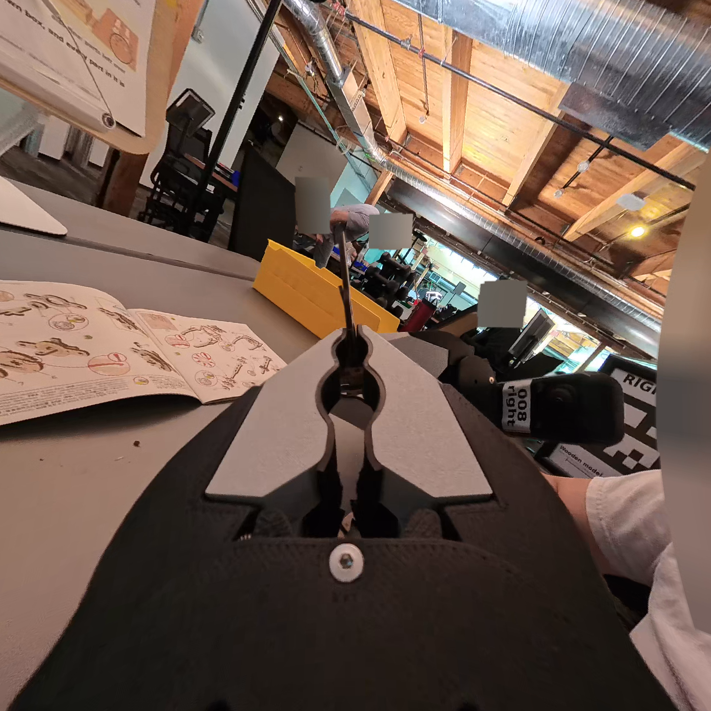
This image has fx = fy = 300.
Need the farther of the thin wooden strip seen at 345,277 and the instruction booklet seen at 115,346 from the camera. instruction booklet
does point 122,201 sit further than 50in away from the lens
(yes/no) yes
Compare the depth of point 224,347 and point 585,24; which is closer to the camera? point 224,347
Relative to the camera, is point 203,313 nearer than point 178,330? (yes/no) no
I want to know how far point 110,519 is from the camera. (in inches) Number only. 5.6
Estimate the camera's range to point 350,105. (in inches) Number only. 176.3
Find the distance between the instruction booklet seen at 115,346 and the thin wooden strip seen at 345,277. (in inches) Number only. 7.3
